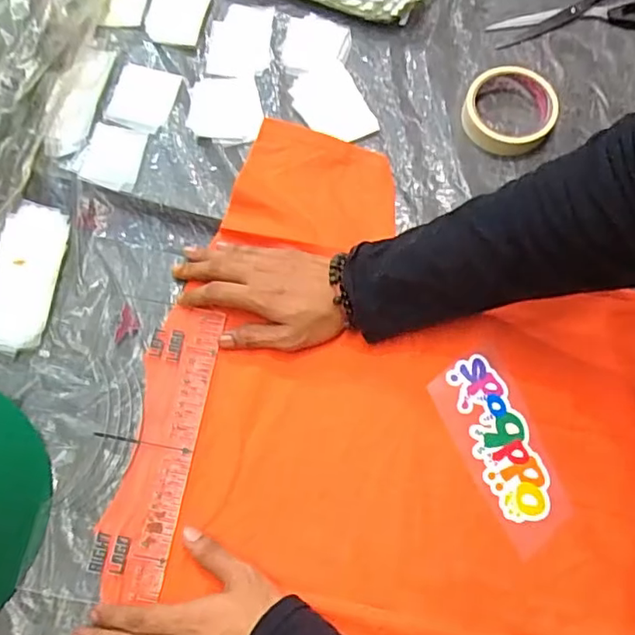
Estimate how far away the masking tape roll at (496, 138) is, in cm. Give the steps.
Opposite edges: (461, 110), (560, 110)
Actual size: about 10.2 cm
Size in pixels = 560 - 461 = 99 px
Focal length: about 570 px
Depth = focal length * actual size / size in pixels = 570 * 10.2 / 99 = 58.7 cm
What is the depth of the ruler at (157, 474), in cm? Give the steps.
Opposite edges: (180, 307), (109, 603)
Actual size: about 26.8 cm
Size in pixels = sqrt((180 - 109)^2 + (603 - 307)^2) = 304 px
Depth = focal length * actual size / size in pixels = 570 * 26.8 / 304 = 50.2 cm
